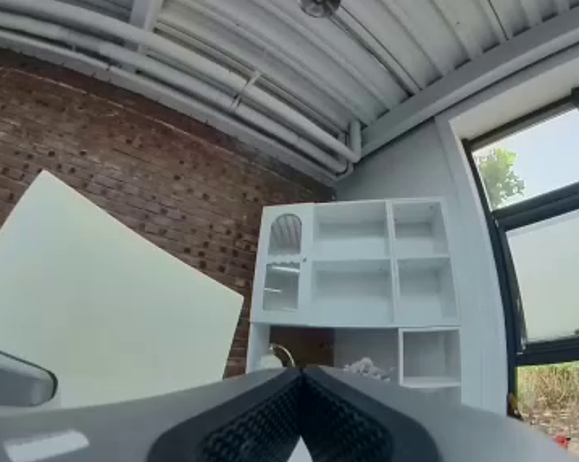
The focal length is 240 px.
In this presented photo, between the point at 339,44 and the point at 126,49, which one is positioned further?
the point at 339,44

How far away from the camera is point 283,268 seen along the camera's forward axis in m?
1.18

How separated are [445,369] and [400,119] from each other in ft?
5.45

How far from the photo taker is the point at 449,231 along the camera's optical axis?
3.366 feet

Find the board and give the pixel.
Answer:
(91, 297)

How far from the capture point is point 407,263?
43.08 inches

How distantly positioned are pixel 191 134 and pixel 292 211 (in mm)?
870

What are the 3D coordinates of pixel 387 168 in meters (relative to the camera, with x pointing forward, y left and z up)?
(1.765, -0.752, 0.493)

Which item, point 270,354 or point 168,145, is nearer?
point 270,354

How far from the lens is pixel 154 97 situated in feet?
4.48

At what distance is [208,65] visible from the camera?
1.17m

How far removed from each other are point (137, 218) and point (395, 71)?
1.86 meters

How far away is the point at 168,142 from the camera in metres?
1.38

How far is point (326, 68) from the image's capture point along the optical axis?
1.52m

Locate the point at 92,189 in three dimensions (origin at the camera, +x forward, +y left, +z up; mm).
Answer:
(1057, 1002, 226)

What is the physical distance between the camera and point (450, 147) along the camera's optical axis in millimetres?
1355

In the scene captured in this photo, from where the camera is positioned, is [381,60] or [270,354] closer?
[270,354]

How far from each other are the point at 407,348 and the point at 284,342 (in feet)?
2.41
